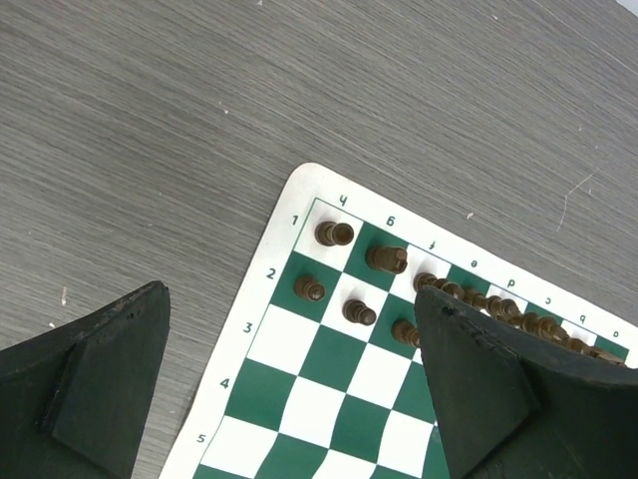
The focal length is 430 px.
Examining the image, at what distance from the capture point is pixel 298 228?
27.9 centimetres

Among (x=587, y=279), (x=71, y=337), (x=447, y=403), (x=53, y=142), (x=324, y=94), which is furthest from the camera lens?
(x=587, y=279)

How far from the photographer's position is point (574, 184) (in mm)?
343

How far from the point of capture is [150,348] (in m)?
0.13

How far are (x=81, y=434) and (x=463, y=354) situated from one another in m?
0.09

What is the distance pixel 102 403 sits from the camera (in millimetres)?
96

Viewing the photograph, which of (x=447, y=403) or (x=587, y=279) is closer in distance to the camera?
(x=447, y=403)

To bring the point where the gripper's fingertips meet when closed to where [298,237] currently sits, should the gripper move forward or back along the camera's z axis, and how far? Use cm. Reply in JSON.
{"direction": "forward", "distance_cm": 13.0}

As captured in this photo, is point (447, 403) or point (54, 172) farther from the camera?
point (54, 172)

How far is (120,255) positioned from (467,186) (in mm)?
238

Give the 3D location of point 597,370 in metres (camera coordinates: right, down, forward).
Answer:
(0.046, 0.022, 0.073)

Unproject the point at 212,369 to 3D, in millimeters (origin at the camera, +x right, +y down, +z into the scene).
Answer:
(-66, 81, 265)

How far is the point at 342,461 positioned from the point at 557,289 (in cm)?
20.8

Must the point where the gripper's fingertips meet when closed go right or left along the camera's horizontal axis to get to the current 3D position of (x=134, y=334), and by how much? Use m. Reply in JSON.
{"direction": "left", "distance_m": 0.041}

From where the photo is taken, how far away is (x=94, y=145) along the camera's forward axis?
0.24 m

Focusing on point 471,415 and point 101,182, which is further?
point 101,182

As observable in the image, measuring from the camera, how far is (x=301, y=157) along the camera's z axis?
0.28 meters

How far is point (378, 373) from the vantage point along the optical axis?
0.30 meters

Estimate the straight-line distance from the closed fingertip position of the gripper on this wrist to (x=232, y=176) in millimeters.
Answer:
137

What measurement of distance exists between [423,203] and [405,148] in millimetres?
40

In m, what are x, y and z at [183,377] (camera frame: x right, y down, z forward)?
(-0.084, 0.085, 0.261)

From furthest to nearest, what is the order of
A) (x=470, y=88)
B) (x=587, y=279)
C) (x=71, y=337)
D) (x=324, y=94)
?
(x=587, y=279) > (x=470, y=88) > (x=324, y=94) > (x=71, y=337)

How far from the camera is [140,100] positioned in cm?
24.8

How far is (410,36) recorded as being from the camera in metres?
0.30

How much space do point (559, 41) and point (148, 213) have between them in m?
0.33

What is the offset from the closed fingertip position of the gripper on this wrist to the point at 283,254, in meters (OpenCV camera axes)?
(-0.013, -0.009, 0.127)

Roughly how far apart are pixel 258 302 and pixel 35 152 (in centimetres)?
15.5
